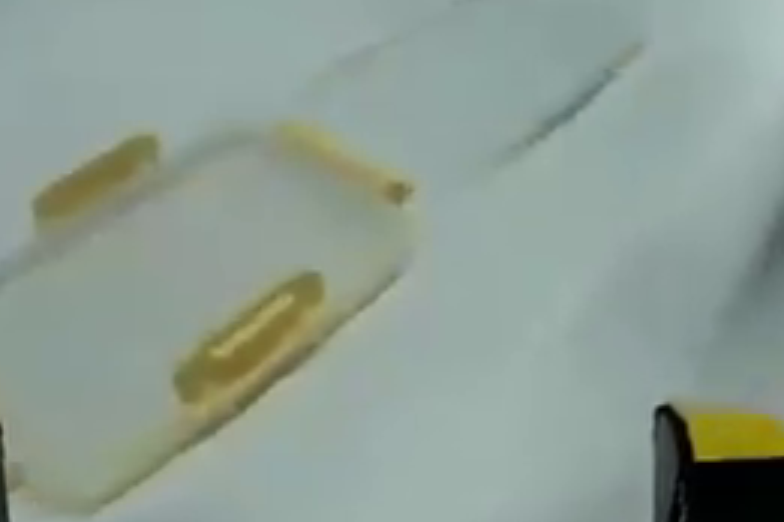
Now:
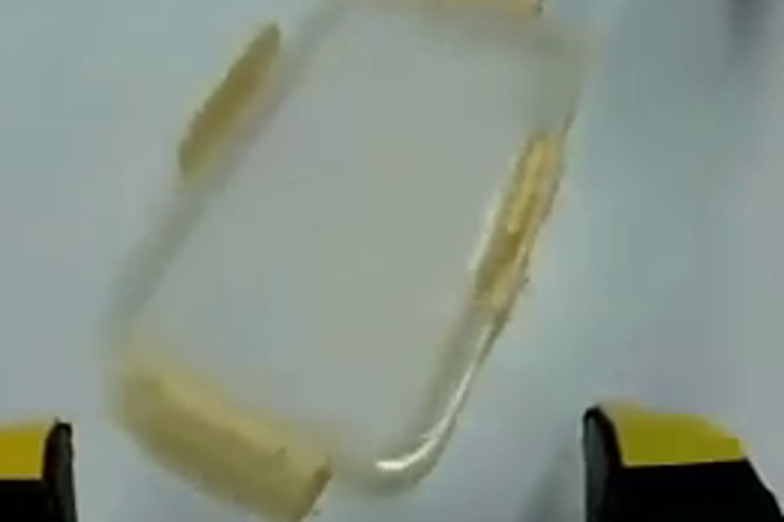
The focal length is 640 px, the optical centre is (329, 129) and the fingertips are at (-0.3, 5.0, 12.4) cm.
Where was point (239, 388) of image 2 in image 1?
[1, 390]
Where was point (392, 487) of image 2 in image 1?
[65, 510]
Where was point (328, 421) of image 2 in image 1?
[47, 442]
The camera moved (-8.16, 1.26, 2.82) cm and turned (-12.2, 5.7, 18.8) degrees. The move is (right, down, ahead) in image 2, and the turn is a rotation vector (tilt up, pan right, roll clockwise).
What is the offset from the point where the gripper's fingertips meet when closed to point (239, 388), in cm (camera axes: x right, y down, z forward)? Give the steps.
Same point in image 1: (1, 390)
Lens distortion: too large to triangulate
Depth ≈ 17.5 cm
Right of the camera ≈ -2.6 cm
Down from the camera ≈ 7.6 cm
Offset = (right, down, depth) - fingertips = (-2.6, 7.6, 17.5) - (-0.3, 5.0, 12.4) = (-2.3, 2.6, 5.1) cm
If I closed now, would that point be between the fingertips? no
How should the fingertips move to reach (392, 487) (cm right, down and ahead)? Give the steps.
Same point in image 1: (65, 510)
Lens distortion: too large to triangulate
Depth ≈ 15.3 cm
Right of the camera ≈ 1.7 cm
Down from the camera ≈ 9.7 cm
Offset = (right, down, depth) - fingertips = (1.7, 9.7, 15.3) - (-0.3, 5.0, 12.4) = (2.0, 4.7, 2.9) cm
If I closed now, would that point be between the fingertips? no
